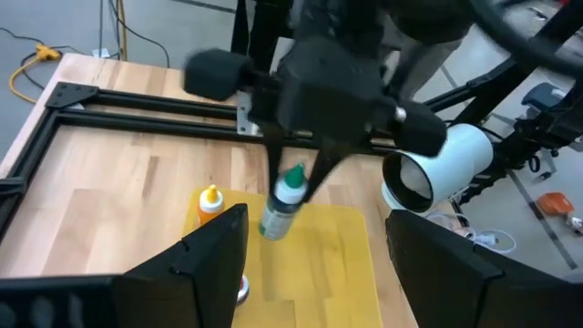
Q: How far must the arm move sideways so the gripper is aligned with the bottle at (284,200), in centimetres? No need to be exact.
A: Left: 2 centimetres.
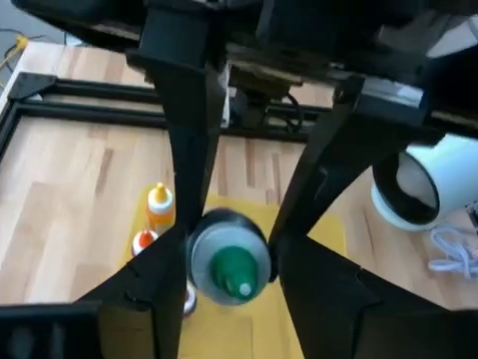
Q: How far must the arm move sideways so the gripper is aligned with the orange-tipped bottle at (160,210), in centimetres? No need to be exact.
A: Left: 6 centimetres.
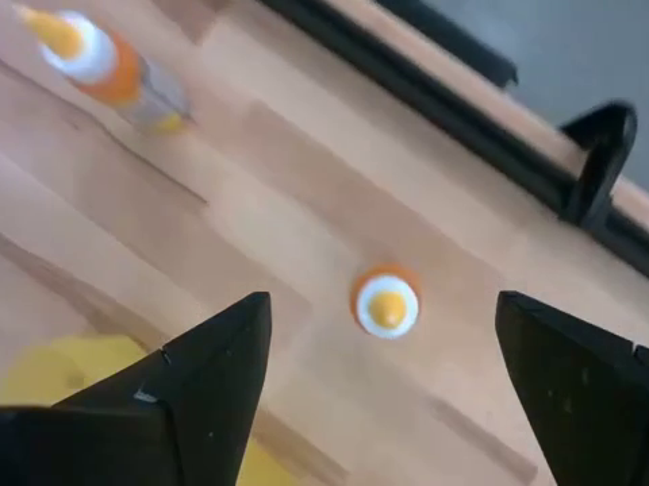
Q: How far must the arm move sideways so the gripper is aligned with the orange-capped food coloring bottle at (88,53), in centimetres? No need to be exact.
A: Left: 13 centimetres.
